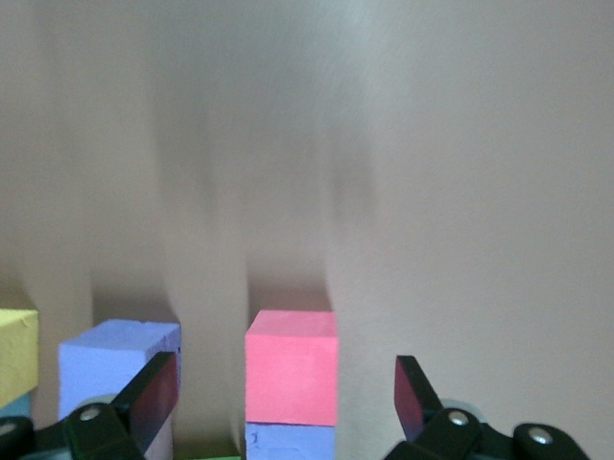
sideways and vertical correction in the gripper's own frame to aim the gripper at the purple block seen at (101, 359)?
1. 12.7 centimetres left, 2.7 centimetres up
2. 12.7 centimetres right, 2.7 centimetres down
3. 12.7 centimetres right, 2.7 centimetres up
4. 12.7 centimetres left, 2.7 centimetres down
4.

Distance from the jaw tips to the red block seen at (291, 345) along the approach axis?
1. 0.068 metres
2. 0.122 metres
1.

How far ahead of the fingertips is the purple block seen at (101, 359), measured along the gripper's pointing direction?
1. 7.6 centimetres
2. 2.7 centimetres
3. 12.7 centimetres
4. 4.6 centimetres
1.

